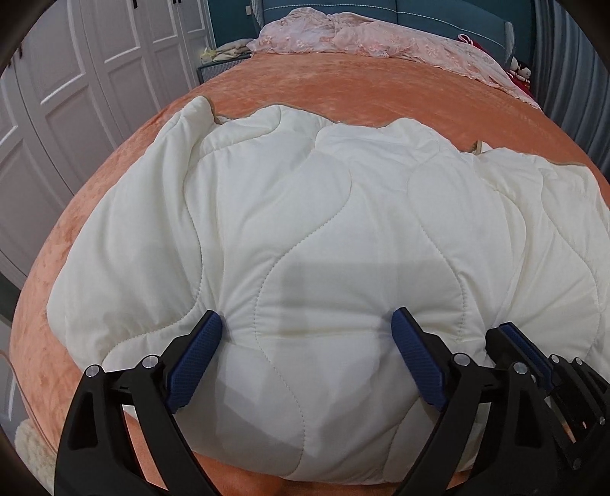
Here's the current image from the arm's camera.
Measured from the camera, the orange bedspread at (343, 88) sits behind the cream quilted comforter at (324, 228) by 302 millimeters.
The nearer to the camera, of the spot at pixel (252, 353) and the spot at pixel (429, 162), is the spot at pixel (252, 353).
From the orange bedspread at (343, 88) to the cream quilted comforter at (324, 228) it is 465 millimeters.
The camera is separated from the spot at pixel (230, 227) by 132 millimeters.
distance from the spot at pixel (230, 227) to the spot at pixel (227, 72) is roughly 914 millimeters
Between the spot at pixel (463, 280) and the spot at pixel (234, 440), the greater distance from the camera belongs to the spot at pixel (463, 280).
